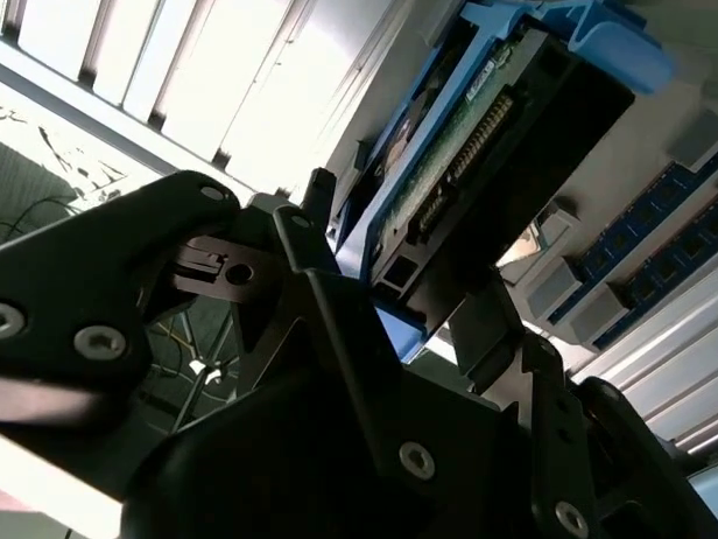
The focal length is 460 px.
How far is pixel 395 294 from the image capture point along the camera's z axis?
115 mm

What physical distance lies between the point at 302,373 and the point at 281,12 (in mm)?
203

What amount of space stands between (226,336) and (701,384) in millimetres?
1007

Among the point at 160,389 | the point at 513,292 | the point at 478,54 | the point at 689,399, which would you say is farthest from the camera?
the point at 160,389

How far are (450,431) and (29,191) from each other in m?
1.459

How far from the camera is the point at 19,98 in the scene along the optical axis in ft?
0.821

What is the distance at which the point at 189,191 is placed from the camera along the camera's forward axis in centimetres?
9.9

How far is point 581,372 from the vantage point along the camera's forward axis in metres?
0.332

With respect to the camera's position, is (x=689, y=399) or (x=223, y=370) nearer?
(x=689, y=399)

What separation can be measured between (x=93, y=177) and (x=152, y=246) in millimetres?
1294

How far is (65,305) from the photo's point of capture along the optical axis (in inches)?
2.60

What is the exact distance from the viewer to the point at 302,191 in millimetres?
271

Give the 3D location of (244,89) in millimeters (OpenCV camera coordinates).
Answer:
(-61, -95, 242)

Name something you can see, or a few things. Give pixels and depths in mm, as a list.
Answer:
- disk (469, 148): 98 mm

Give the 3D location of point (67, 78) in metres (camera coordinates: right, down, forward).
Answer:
(-0.156, -0.102, 0.245)

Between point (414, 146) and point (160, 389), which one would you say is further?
point (160, 389)

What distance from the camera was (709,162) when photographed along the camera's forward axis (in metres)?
0.216

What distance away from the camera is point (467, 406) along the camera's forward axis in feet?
0.284
